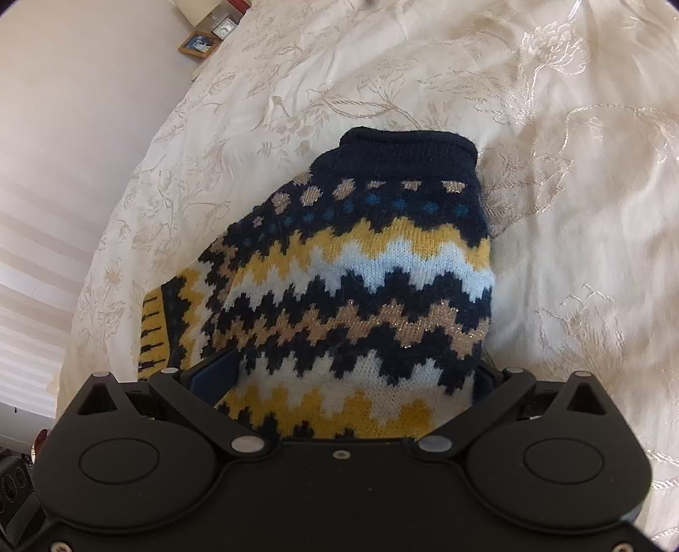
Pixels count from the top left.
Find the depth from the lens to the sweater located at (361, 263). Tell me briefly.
Maybe 12.5 centimetres.

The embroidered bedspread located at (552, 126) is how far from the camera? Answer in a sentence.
It's 12.2 centimetres away.

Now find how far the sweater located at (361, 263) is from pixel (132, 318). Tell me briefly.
Just about 31.3 centimetres.

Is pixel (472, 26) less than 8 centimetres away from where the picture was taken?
No

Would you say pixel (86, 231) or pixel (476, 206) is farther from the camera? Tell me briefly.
Farther: pixel (86, 231)

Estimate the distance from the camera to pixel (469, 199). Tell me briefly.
Roughly 11.8 centimetres from the viewpoint.

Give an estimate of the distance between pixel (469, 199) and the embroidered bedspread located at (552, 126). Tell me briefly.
Close to 7.2 centimetres.

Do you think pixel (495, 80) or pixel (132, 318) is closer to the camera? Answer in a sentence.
Pixel (495, 80) is closer.

